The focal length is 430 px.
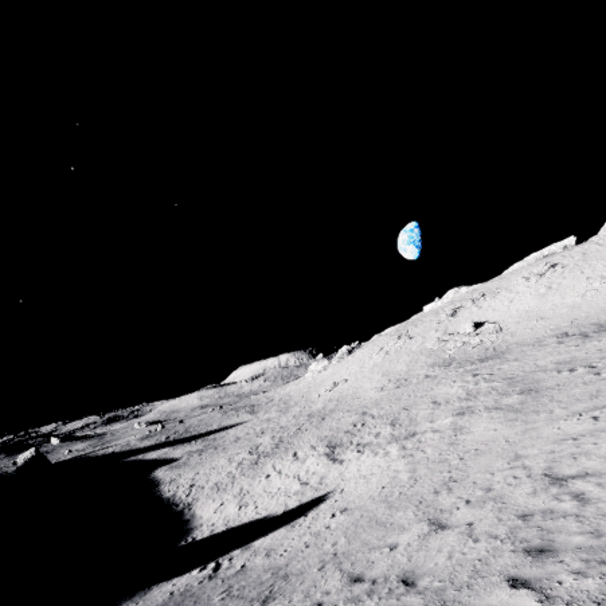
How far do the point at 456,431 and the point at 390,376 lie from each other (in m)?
31.6

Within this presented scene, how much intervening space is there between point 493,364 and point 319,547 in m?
28.0

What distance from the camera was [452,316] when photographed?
62.9 metres

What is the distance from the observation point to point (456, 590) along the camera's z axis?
651 cm

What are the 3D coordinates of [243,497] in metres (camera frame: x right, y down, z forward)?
(-4.02, 13.40, 28.21)

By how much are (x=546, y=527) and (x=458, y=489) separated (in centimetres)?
580

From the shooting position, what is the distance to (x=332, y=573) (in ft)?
33.8

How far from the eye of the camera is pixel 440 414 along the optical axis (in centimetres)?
2763

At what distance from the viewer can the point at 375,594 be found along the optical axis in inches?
302

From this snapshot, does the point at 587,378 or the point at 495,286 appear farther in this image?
the point at 495,286

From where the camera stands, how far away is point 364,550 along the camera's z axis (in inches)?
446

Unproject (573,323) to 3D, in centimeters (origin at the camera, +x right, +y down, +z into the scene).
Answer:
(2592, 219, 4117)

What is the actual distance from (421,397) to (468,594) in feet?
98.8

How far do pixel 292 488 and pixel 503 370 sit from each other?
1836 cm

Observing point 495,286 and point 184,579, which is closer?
point 184,579

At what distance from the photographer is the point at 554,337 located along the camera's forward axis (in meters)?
38.6

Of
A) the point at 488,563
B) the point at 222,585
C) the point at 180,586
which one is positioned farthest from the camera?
the point at 180,586

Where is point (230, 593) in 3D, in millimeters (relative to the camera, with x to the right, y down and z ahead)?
(-2165, 8717, 12121)

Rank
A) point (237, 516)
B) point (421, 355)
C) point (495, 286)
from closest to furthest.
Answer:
1. point (237, 516)
2. point (421, 355)
3. point (495, 286)

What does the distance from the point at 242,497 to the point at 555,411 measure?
20.1 m

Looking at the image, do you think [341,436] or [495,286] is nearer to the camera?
[341,436]

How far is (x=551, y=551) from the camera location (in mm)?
6635

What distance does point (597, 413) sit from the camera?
15.2m
